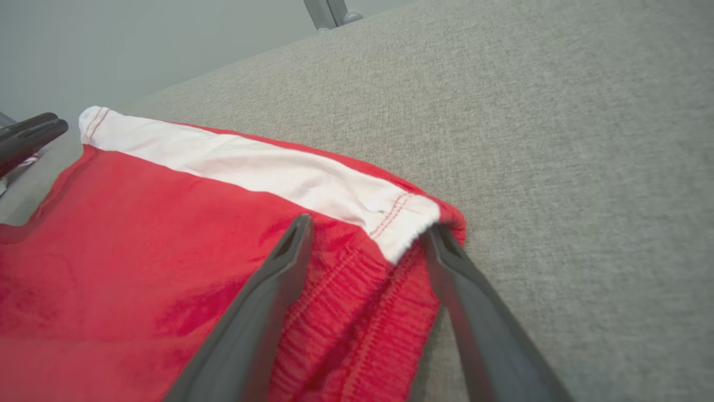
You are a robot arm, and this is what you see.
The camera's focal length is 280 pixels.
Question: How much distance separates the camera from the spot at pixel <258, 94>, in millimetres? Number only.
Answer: 201

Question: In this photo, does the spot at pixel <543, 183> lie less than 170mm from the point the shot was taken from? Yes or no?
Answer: yes

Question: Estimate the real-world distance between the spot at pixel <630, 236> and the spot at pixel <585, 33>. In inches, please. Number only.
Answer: 4.3

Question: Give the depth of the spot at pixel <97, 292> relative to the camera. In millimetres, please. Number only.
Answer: 134

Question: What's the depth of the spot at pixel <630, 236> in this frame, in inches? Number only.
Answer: 3.2

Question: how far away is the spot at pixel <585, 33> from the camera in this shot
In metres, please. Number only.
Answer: 0.130

